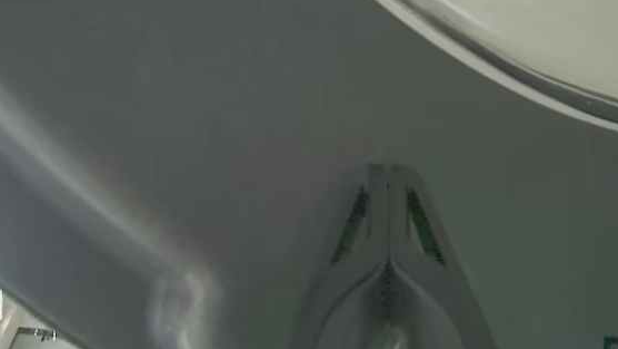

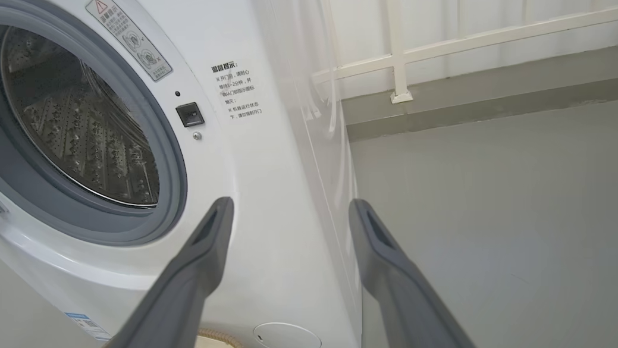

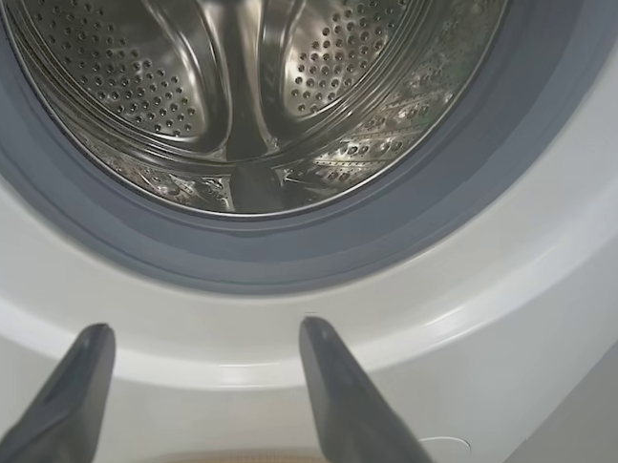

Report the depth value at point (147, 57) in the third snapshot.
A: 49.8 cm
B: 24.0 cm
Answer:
A
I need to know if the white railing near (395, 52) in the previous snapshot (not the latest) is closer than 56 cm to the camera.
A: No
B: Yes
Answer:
A
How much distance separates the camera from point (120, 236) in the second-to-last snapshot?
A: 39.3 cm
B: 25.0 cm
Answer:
A
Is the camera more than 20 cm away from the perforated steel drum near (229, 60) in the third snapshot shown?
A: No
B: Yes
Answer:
B
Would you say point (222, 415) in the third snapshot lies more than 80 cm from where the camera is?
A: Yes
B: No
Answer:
B
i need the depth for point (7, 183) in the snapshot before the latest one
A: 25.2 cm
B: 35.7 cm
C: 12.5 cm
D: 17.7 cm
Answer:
B
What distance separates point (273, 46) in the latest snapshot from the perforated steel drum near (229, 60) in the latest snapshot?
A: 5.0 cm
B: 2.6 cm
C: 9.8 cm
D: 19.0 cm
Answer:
A
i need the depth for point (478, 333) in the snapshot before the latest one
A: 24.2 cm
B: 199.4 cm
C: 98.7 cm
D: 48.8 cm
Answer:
D
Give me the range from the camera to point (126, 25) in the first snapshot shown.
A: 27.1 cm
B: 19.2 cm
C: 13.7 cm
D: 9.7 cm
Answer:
D
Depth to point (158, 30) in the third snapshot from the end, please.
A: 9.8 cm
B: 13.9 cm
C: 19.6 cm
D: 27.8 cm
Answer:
A
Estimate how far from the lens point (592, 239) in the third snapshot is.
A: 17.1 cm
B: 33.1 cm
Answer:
B
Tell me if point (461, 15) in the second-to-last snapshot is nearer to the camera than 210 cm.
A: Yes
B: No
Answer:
A
